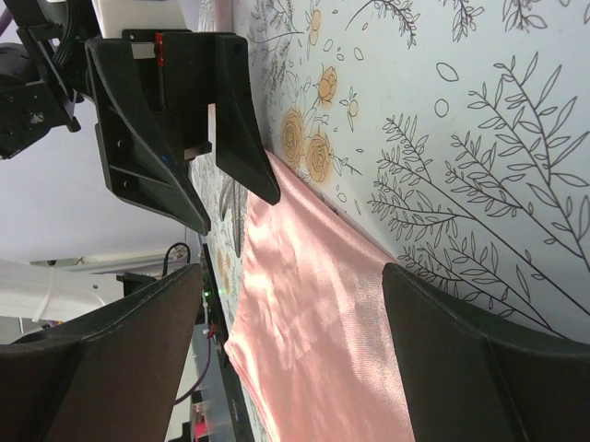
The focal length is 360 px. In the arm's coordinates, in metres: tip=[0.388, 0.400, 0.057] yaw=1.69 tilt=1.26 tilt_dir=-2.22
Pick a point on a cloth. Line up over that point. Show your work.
Cloth: pixel (310, 344)
Where the gripper would land: (373, 261)
Gap right in the picture: about -0.066 m
Gap up in the picture: about -0.071 m
Picture right, in the arm's axes = (cos(yaw), sin(yaw)) = (cos(1.69), sin(1.69)) = (-0.119, 0.993)
Picture up, in the arm's axes = (-sin(yaw), cos(yaw)) = (-0.993, -0.119)
Move = gap right * picture right + gap up * picture up = -0.066 * (-0.119, 0.993) + (-0.071) * (-0.993, -0.119) = (0.078, -0.057) m
Target = tip + move = (0.388, 0.400) + (0.078, -0.057) = (0.466, 0.343) m
Length of the move = sqrt(0.078^2 + (-0.057)^2) = 0.097 m
Already lined up (within 0.02 m)? 0.097 >= 0.02, so no
